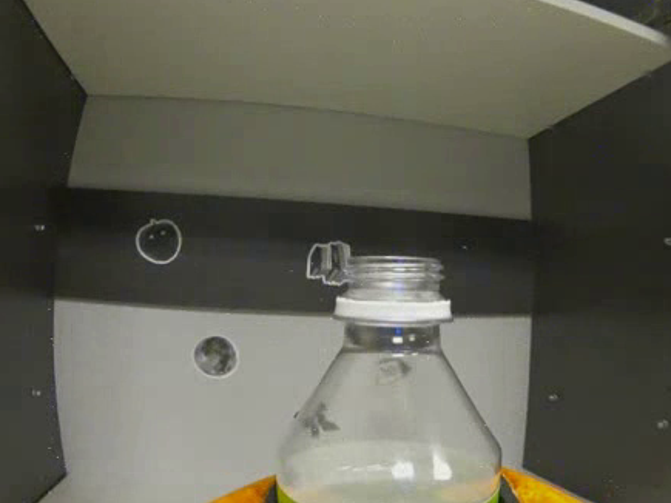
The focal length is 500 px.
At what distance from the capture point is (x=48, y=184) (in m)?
0.367

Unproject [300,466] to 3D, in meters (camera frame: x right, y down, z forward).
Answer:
(-0.010, 0.062, 0.114)

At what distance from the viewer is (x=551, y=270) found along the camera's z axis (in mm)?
438

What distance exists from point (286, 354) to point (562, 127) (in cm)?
35.9

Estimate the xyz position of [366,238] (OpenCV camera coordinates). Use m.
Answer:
(0.028, -0.013, 0.444)

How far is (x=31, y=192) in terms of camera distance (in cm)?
33.4

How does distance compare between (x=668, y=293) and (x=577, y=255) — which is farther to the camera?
(x=577, y=255)

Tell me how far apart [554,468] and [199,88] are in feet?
1.722

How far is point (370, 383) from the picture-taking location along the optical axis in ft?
0.391

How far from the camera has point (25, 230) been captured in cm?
32.8

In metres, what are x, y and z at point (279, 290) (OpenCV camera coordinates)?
(-0.049, 0.039, 0.430)

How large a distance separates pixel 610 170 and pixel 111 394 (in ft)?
1.603

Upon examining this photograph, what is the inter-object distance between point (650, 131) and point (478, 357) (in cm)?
28.2

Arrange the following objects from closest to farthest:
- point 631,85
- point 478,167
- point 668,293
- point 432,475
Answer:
point 432,475 < point 668,293 < point 631,85 < point 478,167

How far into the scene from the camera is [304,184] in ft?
1.457

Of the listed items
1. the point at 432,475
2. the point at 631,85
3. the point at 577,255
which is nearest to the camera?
the point at 432,475

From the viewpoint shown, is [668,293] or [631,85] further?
[631,85]

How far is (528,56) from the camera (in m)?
0.331

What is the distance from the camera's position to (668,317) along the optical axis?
0.924 feet

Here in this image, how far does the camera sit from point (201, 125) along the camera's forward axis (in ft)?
1.431

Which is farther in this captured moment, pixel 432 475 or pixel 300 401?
pixel 300 401

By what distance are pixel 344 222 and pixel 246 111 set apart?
0.499 feet

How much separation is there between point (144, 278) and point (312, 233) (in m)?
0.158
